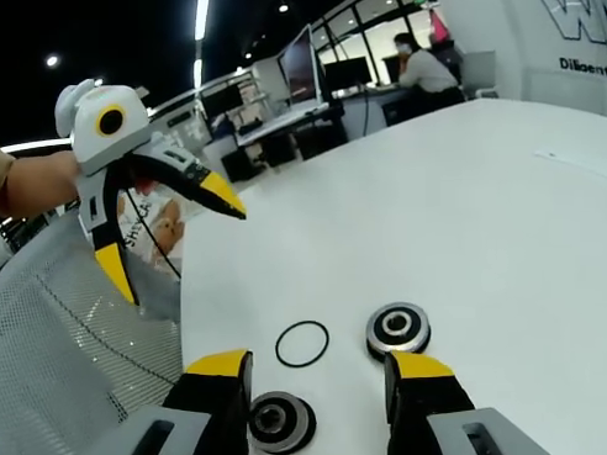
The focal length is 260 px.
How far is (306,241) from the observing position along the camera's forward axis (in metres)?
0.313

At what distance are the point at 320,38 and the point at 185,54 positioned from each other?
2.130 metres

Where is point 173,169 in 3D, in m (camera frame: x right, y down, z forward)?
(-0.114, -0.050, 0.204)

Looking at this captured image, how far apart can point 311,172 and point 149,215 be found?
73.6cm

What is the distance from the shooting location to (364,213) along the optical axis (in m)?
0.322

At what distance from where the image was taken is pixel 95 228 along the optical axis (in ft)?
0.521

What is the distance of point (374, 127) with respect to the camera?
1.808 m

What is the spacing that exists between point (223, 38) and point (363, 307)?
4.150 meters

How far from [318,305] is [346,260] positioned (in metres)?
0.059

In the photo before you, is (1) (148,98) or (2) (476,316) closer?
(2) (476,316)

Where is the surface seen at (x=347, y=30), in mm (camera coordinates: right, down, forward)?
(599, -2915, 3006)

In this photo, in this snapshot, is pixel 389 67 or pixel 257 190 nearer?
pixel 257 190

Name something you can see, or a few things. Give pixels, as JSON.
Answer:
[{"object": "loose rubber ring", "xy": [301, 343]}]

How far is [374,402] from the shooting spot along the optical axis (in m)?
0.128

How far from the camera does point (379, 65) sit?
116.88 inches

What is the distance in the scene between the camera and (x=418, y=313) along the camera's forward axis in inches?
5.97

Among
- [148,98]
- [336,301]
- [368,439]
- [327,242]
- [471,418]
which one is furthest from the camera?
[148,98]

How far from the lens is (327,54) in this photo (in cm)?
352.2
